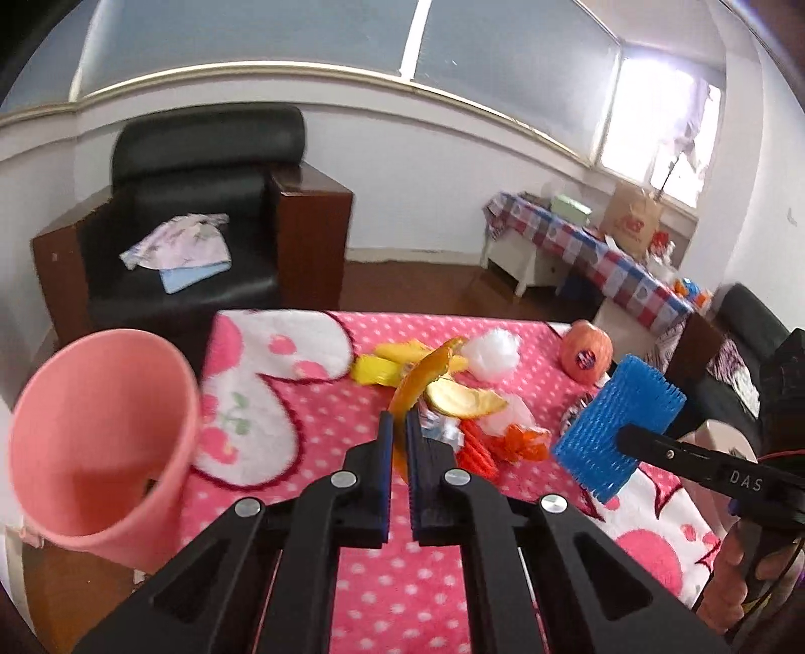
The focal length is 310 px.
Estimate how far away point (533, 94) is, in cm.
127.9
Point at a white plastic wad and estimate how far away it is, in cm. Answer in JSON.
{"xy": [490, 349], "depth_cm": 30.9}
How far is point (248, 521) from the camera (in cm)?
6.1
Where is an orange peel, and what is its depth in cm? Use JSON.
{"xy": [420, 378], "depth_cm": 12.8}
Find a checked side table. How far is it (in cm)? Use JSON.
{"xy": [594, 256], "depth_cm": 122.7}
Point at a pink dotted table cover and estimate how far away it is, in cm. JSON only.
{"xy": [322, 417], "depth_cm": 25.4}
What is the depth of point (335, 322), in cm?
34.8
